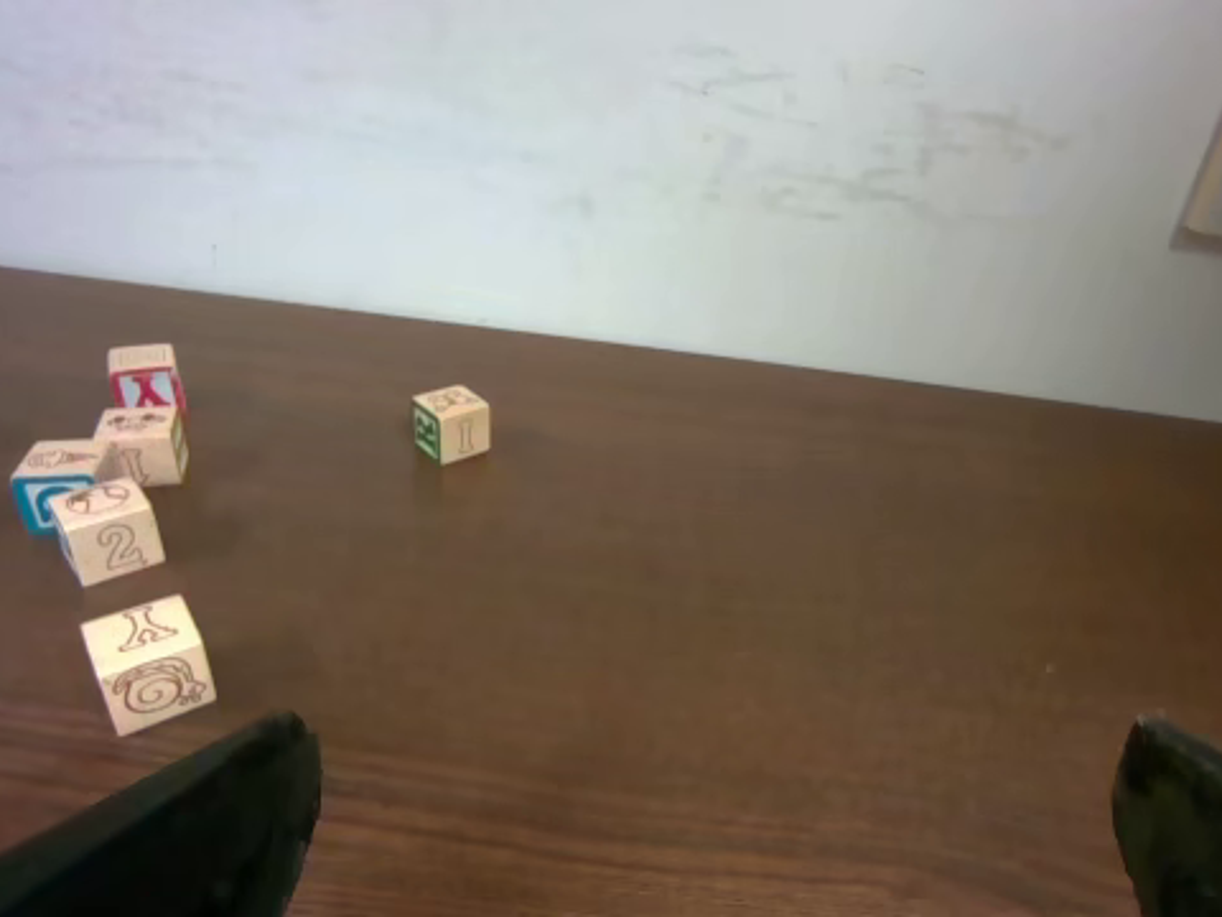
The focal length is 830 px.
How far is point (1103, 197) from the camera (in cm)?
56.9
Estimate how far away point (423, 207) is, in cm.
58.2
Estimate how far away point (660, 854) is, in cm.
26.6
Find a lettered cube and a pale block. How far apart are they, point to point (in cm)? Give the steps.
Lettered cube: at (146, 650), depth ≈ 27.3 cm
Pale block: at (113, 546), depth ≈ 33.5 cm
Gap across the image ≈ 6.3 cm
Depth gap = 33.5 - 27.3 = 6.2 cm
Straight-line distance = sqrt(gap across the image^2 + depth gap^2) = sqrt(6.3^2 + 6.2^2) = 8.8 cm
